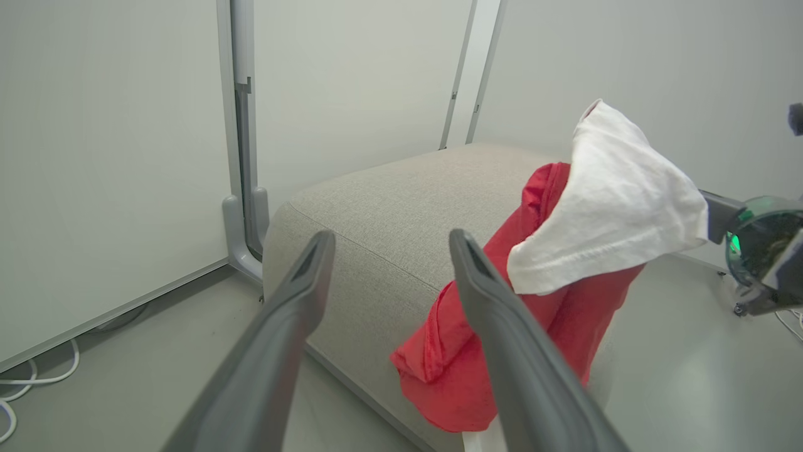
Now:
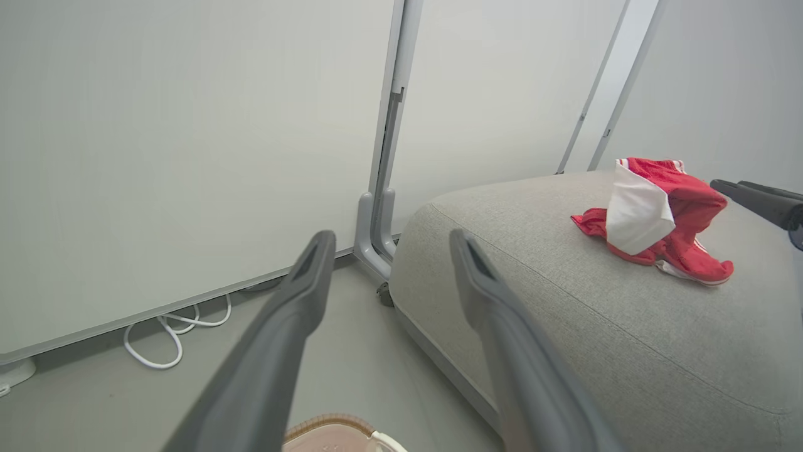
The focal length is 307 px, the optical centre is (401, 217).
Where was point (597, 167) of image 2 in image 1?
[473, 140]
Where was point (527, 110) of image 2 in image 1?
[398, 92]
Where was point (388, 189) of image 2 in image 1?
[257, 189]
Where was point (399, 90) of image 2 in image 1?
[245, 80]
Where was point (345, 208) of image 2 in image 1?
[208, 215]
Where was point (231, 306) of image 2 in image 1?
[78, 353]
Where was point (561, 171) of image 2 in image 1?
[443, 146]
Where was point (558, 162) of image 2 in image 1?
[440, 139]
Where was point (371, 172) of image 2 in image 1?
[230, 173]
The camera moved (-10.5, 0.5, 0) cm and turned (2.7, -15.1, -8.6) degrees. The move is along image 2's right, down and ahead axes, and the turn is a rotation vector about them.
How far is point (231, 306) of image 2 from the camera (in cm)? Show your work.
In image 1: (78, 353)
Lens distortion: too large to triangulate
Depth ≈ 68.6 cm
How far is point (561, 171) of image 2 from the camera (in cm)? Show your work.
In image 1: (443, 146)
Lens distortion: small
With the camera's turn undone = (443, 146) rotated by (-2.7, 15.1, 8.6) degrees = (540, 170)
Shift in x = 540 − 561 = -21 px
Pixels from centre = 540 − 401 = 139 px
Depth = (focal length × move right − pixels from centre × move ahead) / shift = (307 × (-10.5) − 139 × 0) / (-21) = (-3223.5 − 0) / (-21) = -3223.5 / (-21) = 153.5 cm
